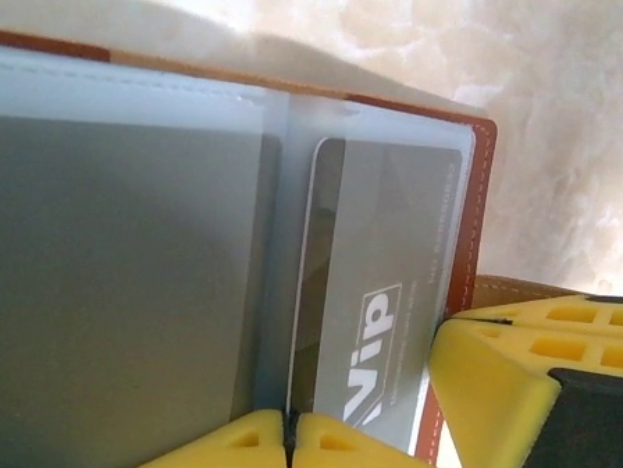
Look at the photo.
From where the picture was taken, point column 556, row 95 is about 6 in away.
Seen from the camera, point column 209, row 445 lies at a depth of 3 in.
The picture puts point column 110, row 406 at a depth of 3 in.
The z-distance from the camera to point column 463, row 70 is 5 in.
In the real scene, point column 577, row 220 and point column 209, row 445 are separated by 6 in, point to point.
Depth comparison of point column 269, row 195 and point column 615, row 357: the farther is point column 615, row 357.
Point column 577, row 220 is at a depth of 8 in.
Point column 269, row 195 and point column 615, row 357 sit about 3 in from each other.
